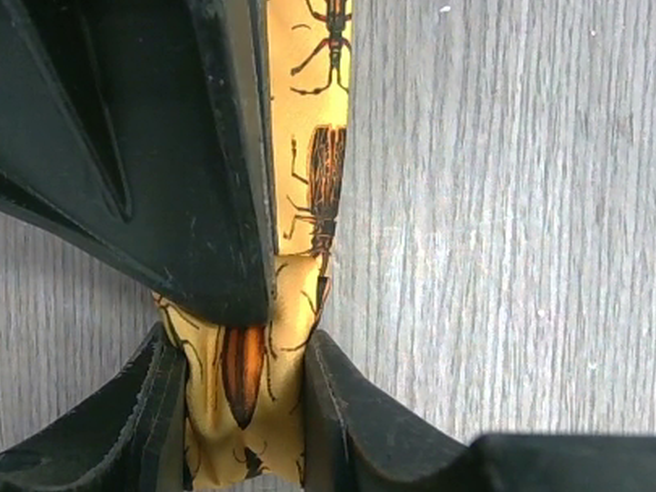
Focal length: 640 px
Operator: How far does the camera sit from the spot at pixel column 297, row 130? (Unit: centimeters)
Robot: roughly 13.8 centimeters
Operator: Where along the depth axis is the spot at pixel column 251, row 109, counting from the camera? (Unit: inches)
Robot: roughly 3.4 inches
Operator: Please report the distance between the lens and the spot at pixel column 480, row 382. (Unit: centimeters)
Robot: roughly 15.9 centimeters
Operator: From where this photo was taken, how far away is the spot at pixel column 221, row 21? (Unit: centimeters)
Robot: roughly 6.9 centimeters
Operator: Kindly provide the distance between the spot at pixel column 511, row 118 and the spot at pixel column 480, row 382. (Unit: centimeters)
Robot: roughly 6.4 centimeters
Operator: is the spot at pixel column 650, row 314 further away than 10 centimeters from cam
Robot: yes
